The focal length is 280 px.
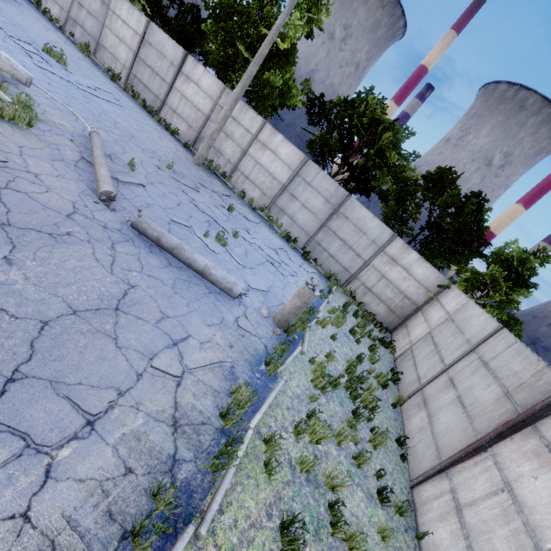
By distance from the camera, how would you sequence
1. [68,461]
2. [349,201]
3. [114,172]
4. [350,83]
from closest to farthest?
[68,461] < [114,172] < [349,201] < [350,83]

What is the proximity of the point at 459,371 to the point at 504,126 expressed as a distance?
81767 mm

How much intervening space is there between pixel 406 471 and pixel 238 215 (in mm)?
10489

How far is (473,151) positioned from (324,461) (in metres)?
83.4

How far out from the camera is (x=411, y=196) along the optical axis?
1471 centimetres

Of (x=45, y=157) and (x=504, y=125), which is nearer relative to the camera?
(x=45, y=157)

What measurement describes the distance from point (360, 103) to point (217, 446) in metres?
21.7

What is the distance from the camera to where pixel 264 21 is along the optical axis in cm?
1413

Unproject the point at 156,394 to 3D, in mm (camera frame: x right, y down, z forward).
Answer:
(-1702, 1702, 3932)

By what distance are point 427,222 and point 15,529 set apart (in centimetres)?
1762

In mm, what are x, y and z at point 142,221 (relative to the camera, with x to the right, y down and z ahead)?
(-3059, -1237, 6336)

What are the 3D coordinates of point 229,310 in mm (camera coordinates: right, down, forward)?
(-1101, 834, 6586)

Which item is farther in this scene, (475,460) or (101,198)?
(101,198)

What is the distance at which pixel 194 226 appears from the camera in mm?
8570

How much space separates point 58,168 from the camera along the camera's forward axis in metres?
6.37

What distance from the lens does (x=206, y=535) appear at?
3.11m

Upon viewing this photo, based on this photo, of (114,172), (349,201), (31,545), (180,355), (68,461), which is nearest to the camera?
(31,545)

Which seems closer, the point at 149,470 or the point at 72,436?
the point at 72,436

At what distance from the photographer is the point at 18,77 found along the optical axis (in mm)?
7883

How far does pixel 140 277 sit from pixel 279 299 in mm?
4386

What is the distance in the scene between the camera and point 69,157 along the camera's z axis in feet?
23.0

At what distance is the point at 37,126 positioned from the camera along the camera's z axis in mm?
7094

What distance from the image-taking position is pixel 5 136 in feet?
19.7
